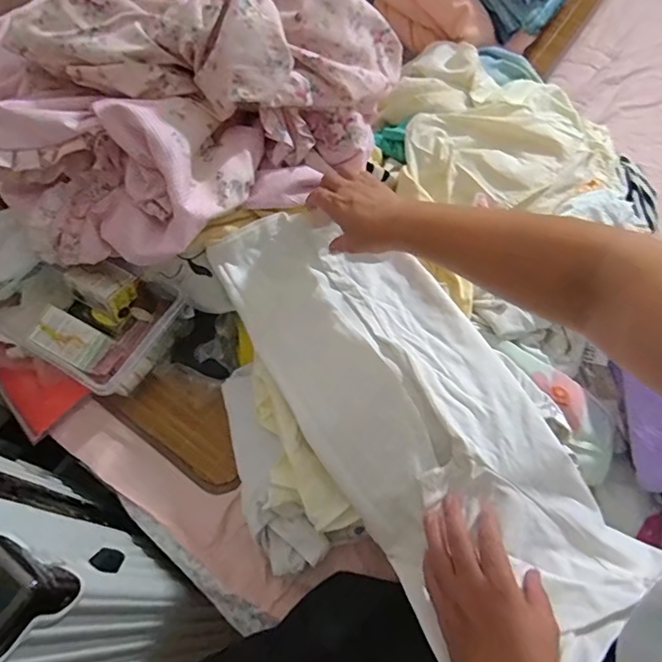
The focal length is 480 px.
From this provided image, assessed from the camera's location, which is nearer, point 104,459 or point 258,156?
point 258,156

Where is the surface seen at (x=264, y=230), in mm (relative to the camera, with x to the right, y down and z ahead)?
(-78, -120, 573)

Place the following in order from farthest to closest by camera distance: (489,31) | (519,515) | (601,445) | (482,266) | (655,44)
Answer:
(655,44) > (489,31) > (601,445) > (519,515) > (482,266)

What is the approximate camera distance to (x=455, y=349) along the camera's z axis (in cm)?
52.9

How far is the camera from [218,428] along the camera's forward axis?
0.631 meters

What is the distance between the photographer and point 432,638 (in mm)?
428

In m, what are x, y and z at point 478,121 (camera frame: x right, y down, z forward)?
(0.201, -0.283, 0.636)

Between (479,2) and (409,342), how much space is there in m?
0.557

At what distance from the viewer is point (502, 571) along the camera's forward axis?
0.407 metres

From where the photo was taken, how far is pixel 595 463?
0.523 m

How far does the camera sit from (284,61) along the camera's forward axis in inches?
18.73

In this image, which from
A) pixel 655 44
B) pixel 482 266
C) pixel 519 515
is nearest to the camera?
pixel 482 266

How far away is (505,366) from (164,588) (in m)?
0.443

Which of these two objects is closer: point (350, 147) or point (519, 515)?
point (519, 515)

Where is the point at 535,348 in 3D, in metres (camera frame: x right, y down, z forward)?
(0.241, 0.020, 0.565)

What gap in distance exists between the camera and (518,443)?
18.67 inches

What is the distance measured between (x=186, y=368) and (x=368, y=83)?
41.9 centimetres

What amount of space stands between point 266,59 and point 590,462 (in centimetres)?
53.9

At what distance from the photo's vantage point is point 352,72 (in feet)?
1.740

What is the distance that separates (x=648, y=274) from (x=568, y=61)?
0.772 meters

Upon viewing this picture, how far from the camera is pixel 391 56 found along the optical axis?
22.99 inches

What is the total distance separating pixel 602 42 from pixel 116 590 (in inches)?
44.97
